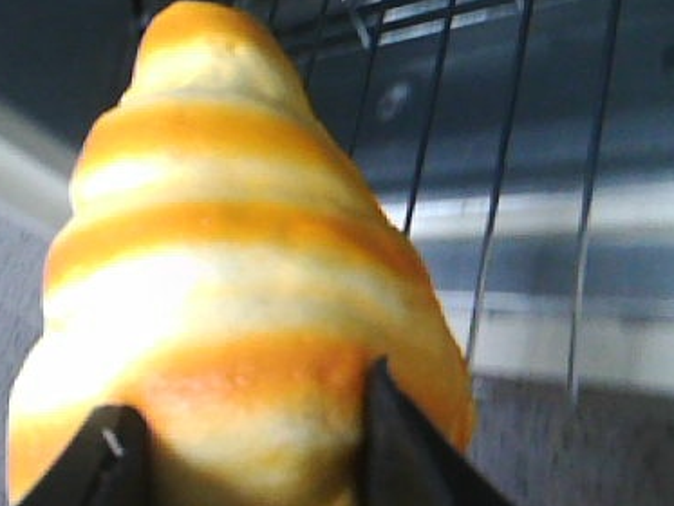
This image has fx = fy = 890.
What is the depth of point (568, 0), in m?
0.28
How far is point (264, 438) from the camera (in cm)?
9.4
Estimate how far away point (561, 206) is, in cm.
23.9
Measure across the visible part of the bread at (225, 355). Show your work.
True span ≈ 6.1 cm
Edge pixels: (46, 299), (468, 432)
Span in pixels = √((468 - 46)² + (432 - 299)²) = 442 px
